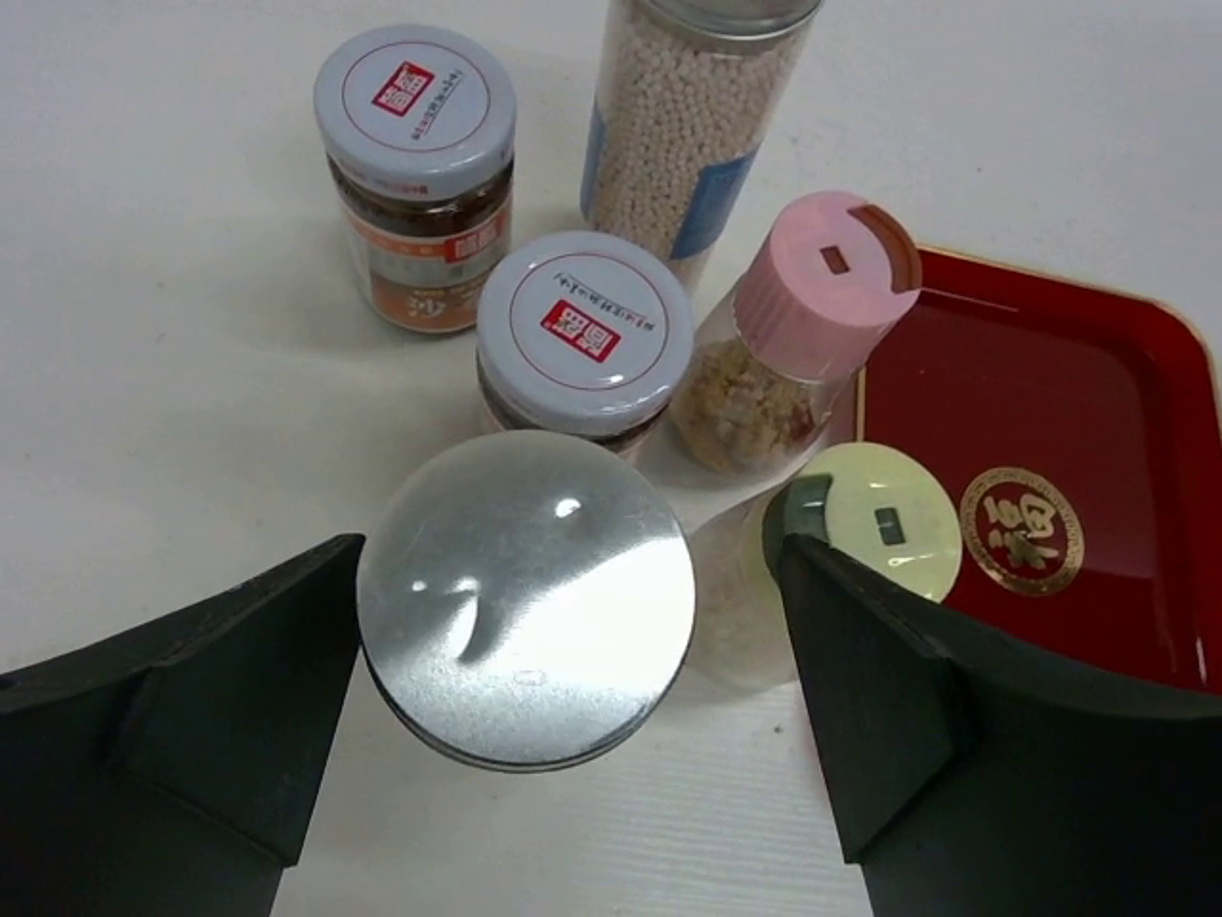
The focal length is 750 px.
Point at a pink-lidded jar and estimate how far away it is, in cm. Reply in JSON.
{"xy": [833, 276], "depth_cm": 20.8}
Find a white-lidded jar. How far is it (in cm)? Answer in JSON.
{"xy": [587, 325], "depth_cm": 20.4}
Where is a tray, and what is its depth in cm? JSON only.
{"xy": [1054, 400], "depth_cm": 33.3}
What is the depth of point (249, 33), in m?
0.345
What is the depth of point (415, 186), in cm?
21.9
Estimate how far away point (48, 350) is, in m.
0.279
